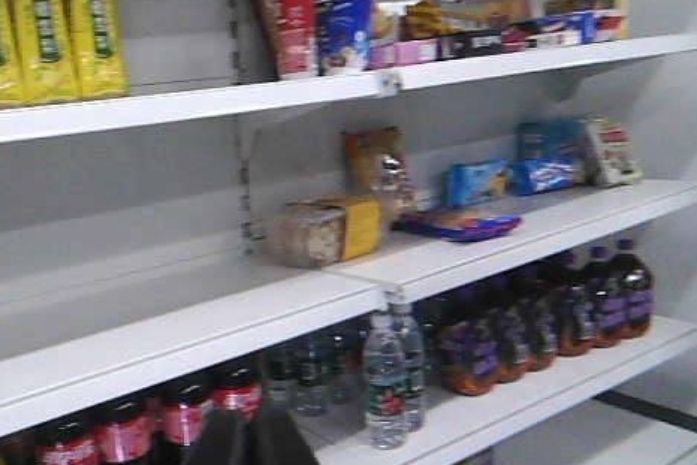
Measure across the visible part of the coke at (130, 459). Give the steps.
True span ≈ 6.3 cm
Edge pixels: (101, 461), (148, 458)
Span in the image = √((148 − 101)² + (461 − 458)²) = 47 px
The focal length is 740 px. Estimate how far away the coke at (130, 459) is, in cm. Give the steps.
Depth = focal length × true span ÷ span in the image = 740 × 6.3 ÷ 47 = 99.2 cm
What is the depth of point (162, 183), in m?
1.202
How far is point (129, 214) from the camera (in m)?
1.180
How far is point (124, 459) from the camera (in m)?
1.015
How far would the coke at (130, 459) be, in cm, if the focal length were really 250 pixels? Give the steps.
Depth = focal length × true span ÷ span in the image = 250 × 6.3 ÷ 47 = 33.5 cm
